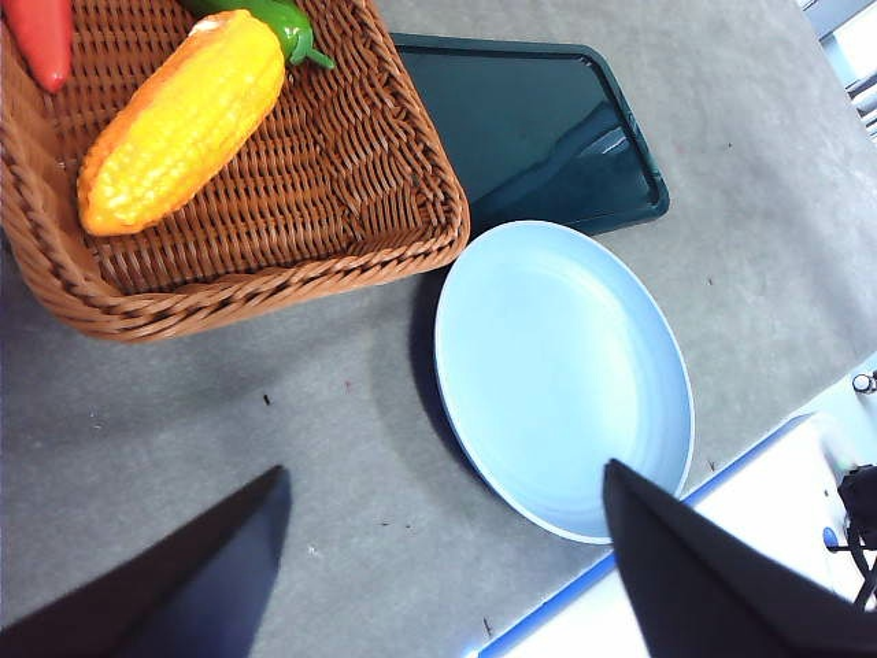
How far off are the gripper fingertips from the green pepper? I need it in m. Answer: 0.286 m
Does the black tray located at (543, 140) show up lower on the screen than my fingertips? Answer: no
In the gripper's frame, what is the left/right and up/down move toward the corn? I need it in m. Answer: left: 0.112 m, up: 0.060 m
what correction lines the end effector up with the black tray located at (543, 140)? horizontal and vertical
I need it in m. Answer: right: 0.071 m, up: 0.040 m
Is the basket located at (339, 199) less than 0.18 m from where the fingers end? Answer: no
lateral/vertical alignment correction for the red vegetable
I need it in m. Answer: left: 0.178 m, up: 0.101 m
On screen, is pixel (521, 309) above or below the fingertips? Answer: above
